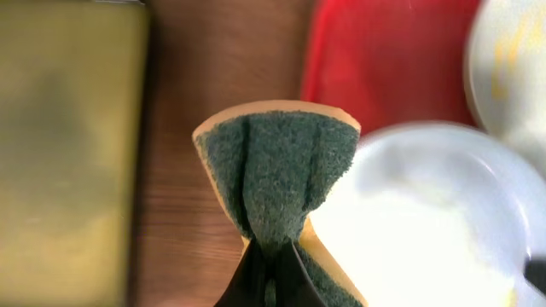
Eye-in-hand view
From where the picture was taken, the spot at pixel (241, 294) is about 6.2 cm away.
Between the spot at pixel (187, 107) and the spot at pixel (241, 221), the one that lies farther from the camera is the spot at pixel (187, 107).
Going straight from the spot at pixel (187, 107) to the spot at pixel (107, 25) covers 9.1 cm.
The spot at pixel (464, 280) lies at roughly 20.8 cm from the camera.
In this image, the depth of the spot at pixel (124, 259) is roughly 20.8 cm.
